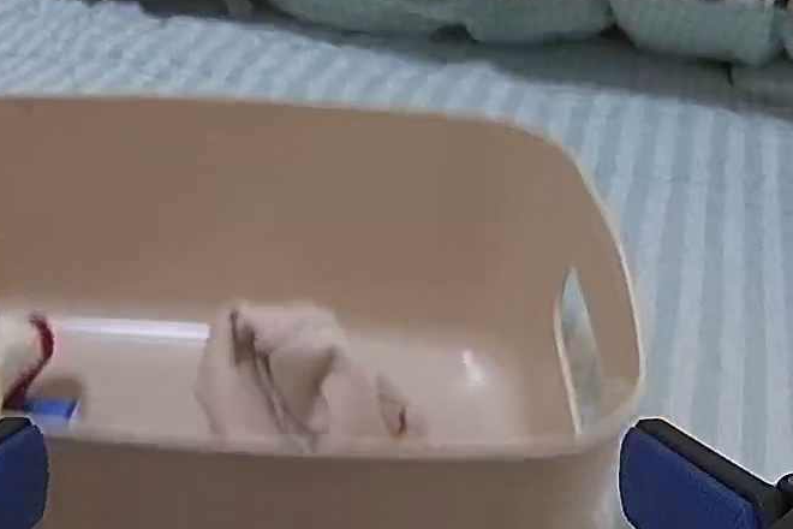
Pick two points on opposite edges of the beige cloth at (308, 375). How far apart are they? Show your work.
Physical span: about 6.3 cm
Endpoints: (197, 375), (380, 375)
Span in pixels = 380 - 197 = 183 px
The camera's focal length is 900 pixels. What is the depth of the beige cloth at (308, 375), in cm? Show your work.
Distance = focal length * physical span / span in pixels = 900 * 6.3 / 183 = 31.0 cm
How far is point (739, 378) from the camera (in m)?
0.394
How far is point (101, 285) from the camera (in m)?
0.414
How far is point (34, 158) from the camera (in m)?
0.391
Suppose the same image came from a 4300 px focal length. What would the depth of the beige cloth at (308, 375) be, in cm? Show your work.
Distance = focal length * physical span / span in pixels = 4300 * 6.3 / 183 = 148.0 cm
